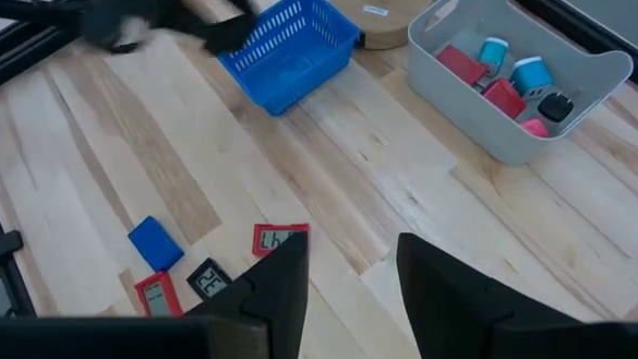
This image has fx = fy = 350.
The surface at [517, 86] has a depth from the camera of 413 mm.
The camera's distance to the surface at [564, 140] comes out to 405 mm.
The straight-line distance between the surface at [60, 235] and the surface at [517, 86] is 583 mm.
